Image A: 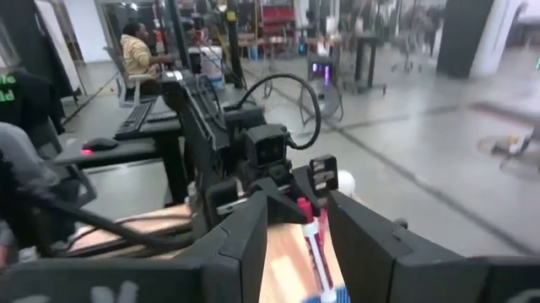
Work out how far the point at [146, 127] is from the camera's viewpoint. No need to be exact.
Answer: approx. 1.0 metres
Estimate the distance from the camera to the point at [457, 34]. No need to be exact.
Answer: approx. 4.9 metres
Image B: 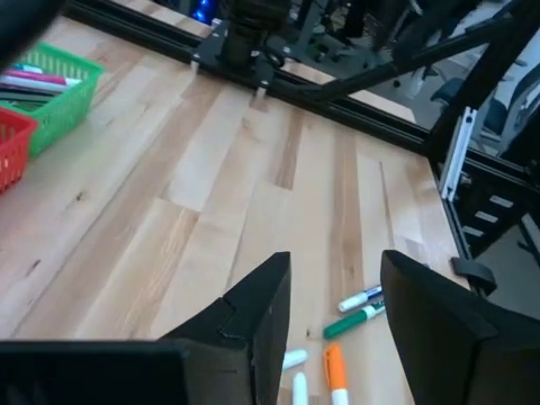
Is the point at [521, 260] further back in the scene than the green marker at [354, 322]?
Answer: yep
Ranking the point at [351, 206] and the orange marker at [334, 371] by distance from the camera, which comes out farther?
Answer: the point at [351, 206]
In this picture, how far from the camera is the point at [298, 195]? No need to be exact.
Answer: approx. 0.4 metres
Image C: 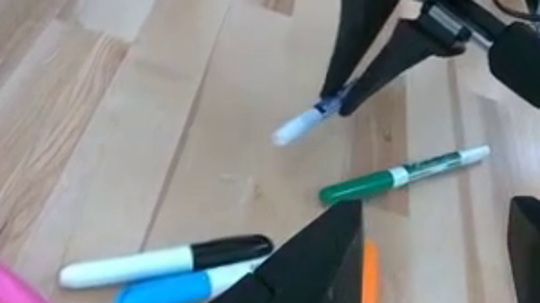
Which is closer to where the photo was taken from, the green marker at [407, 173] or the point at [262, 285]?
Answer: the point at [262, 285]
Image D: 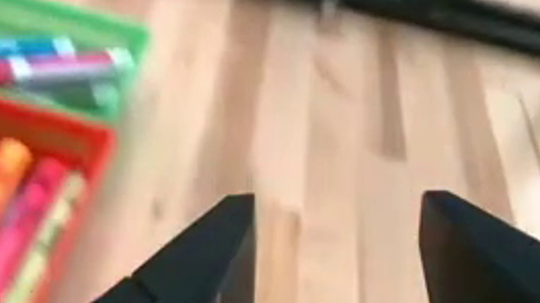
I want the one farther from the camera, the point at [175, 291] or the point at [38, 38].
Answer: the point at [38, 38]
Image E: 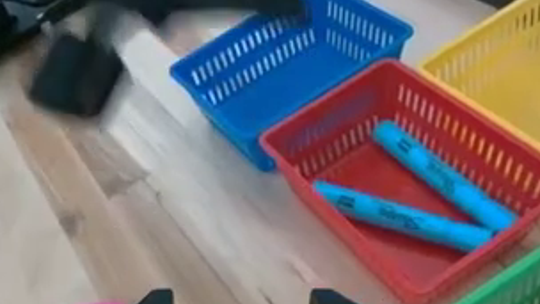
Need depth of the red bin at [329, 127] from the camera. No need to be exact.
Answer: approx. 0.4 metres
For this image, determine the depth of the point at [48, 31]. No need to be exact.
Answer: approx. 0.6 metres
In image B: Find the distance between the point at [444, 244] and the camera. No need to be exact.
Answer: approx. 0.5 metres
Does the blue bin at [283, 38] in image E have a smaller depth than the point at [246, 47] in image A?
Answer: yep
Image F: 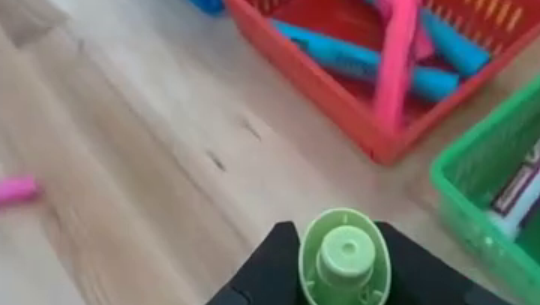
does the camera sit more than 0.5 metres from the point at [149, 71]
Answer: nope
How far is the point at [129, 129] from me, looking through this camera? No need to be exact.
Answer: approx. 0.3 metres
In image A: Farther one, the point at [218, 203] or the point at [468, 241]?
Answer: the point at [468, 241]
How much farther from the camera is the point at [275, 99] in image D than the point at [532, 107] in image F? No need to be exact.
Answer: 0.4 metres
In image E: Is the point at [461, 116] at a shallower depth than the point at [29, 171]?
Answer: yep
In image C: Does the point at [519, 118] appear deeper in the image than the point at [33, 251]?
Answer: yep
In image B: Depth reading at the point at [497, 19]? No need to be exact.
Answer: approx. 0.5 metres
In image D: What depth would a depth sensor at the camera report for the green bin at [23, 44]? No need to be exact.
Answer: approx. 0.5 metres
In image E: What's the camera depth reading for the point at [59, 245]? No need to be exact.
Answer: approx. 0.4 metres
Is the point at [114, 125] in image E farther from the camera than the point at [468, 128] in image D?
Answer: nope
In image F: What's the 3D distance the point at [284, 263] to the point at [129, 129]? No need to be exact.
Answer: approx. 0.2 metres
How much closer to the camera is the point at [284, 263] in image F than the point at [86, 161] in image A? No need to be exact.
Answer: 0.9 metres
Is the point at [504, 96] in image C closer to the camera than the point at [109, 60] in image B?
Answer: yep
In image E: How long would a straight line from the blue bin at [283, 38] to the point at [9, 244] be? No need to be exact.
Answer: approx. 0.3 metres
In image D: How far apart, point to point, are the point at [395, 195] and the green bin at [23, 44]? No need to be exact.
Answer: approx. 0.3 metres
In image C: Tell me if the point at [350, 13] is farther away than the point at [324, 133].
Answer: nope
